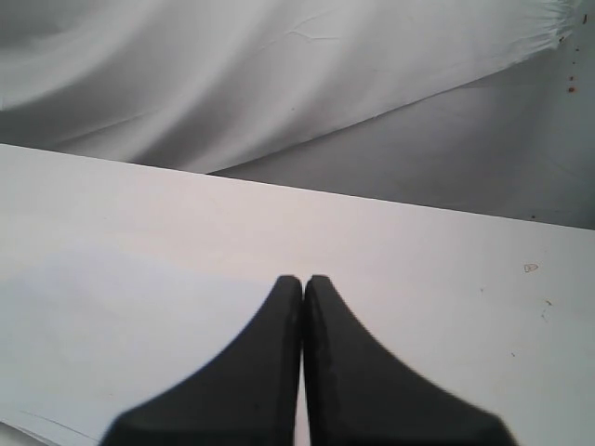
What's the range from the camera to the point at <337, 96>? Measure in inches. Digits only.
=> 39
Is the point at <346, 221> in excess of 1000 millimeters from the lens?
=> No
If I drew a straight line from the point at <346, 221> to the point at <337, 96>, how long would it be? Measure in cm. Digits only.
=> 40
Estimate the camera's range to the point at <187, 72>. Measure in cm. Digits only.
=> 107
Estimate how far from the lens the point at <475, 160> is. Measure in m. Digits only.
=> 0.95
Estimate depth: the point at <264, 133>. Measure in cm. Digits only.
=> 106
